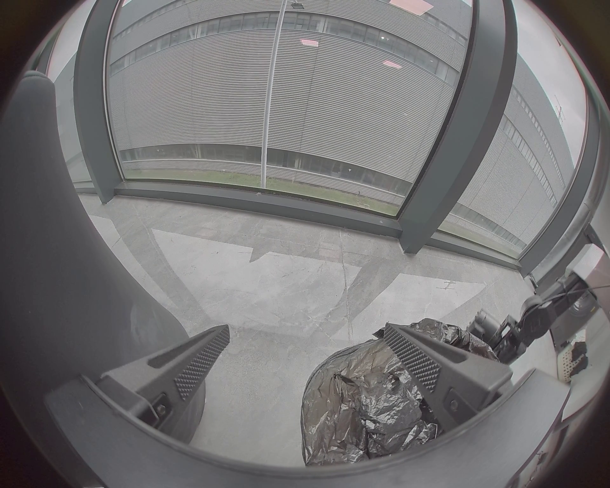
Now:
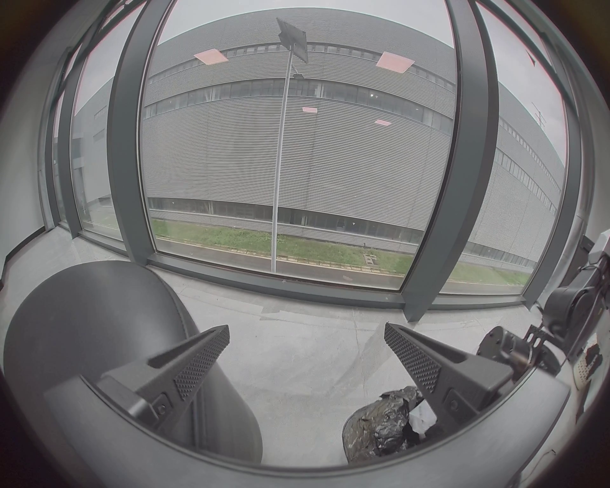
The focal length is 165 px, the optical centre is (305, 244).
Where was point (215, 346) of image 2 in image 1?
on the gripper
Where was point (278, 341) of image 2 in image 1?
[245, 258]
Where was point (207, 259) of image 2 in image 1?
[175, 177]
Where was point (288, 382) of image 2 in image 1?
[251, 307]
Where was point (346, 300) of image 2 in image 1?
[333, 218]
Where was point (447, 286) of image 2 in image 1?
[449, 224]
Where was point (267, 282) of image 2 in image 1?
[240, 195]
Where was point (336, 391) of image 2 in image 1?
[312, 323]
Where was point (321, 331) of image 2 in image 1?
[299, 250]
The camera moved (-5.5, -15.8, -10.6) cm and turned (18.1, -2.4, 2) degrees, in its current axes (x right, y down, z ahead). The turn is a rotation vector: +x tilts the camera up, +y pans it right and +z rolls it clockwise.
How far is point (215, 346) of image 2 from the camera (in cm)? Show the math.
In image 1: it moves with the camera, so can't triangulate
Estimated depth ≈ 7.8 cm
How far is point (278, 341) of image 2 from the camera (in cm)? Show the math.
In image 1: (245, 258)
Lens distortion: too large to triangulate
Estimated depth ≈ 52.8 cm
